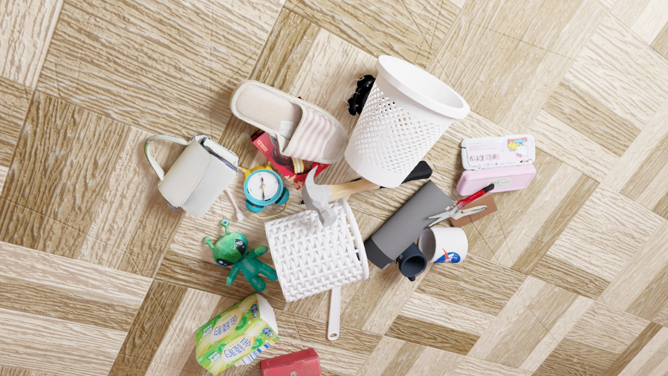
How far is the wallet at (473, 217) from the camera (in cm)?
122.4
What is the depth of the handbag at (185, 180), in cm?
95.4
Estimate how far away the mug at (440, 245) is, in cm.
123.5
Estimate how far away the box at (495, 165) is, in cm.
117.1
